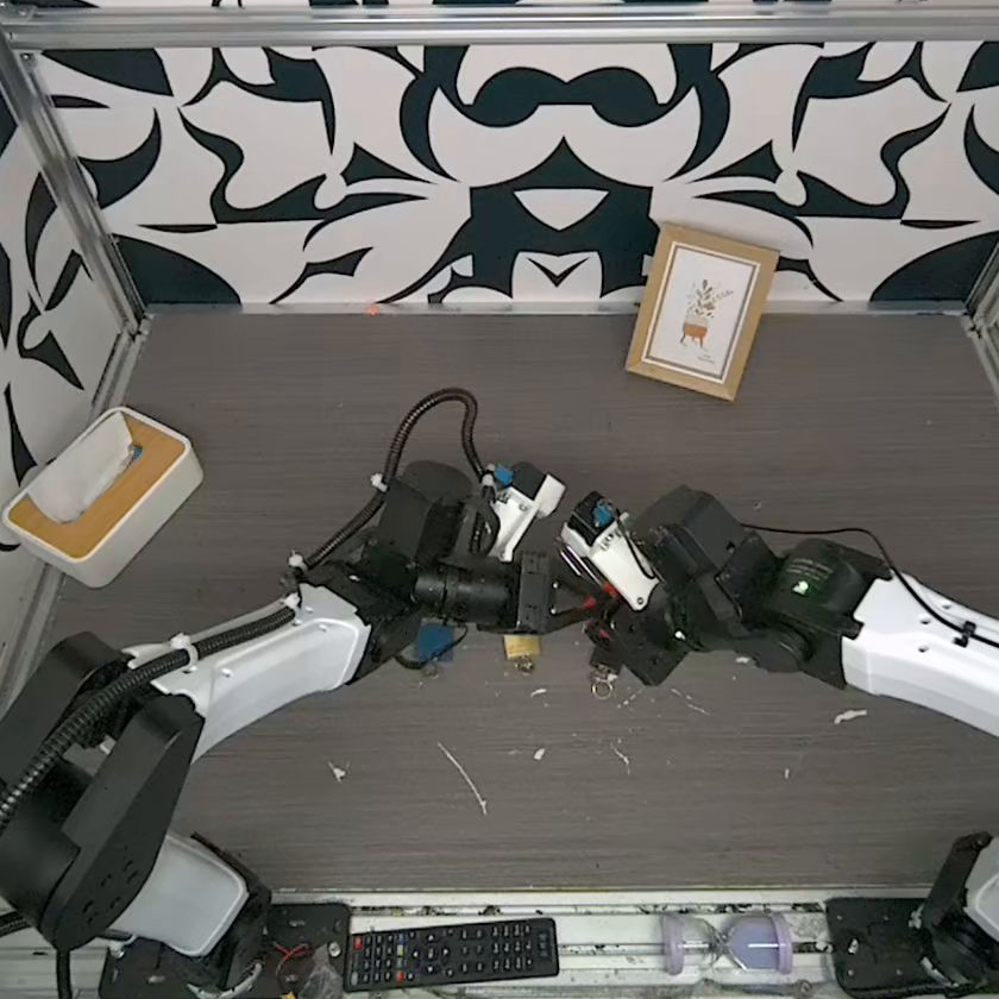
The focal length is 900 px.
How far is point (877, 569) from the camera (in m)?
0.565
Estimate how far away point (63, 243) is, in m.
1.140
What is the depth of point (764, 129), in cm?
108.2
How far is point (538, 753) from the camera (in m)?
0.865
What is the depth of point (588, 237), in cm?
117.3
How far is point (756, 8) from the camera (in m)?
0.969
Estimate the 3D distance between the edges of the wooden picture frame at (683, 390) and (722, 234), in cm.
20.1
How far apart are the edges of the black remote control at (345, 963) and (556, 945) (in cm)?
17.3
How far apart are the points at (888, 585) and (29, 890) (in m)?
0.491
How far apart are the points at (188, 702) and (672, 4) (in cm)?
83.0
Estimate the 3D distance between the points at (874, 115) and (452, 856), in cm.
92.7
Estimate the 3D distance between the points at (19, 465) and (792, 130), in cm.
98.1
